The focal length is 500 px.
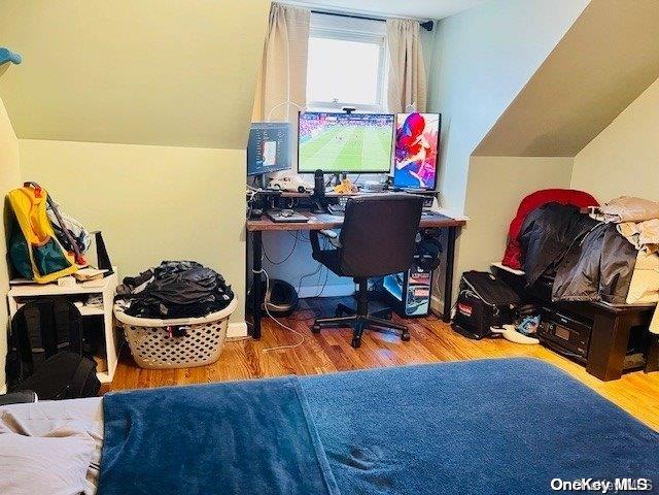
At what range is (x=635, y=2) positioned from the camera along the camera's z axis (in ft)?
8.18

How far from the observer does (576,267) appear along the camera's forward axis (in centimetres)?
298

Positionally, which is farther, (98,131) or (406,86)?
(406,86)

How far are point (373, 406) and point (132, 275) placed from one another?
199cm

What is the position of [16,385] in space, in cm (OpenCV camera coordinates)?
(-137, 60, 219)

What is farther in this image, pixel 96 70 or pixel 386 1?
pixel 386 1

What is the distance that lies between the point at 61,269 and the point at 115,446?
1459mm

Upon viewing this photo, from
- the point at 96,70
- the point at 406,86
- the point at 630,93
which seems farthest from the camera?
the point at 406,86

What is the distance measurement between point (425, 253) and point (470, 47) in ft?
4.75

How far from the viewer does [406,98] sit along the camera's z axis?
12.6 feet

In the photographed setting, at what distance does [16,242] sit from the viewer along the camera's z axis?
7.78 ft

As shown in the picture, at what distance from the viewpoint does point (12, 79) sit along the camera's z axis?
235cm

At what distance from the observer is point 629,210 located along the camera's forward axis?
2.85 m

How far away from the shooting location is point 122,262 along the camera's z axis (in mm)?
2906

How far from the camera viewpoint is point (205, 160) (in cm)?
292

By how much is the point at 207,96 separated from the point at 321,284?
1901 mm

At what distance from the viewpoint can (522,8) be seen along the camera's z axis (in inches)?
115

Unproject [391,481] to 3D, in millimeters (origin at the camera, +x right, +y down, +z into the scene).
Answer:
(147, 551, 1176)

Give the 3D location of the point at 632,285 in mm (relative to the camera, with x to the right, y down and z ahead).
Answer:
(1667, 207, 2734)

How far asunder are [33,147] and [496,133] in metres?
2.75

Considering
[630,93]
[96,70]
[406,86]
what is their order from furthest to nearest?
[406,86], [630,93], [96,70]

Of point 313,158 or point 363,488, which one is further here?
point 313,158

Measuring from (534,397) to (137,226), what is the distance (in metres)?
2.29
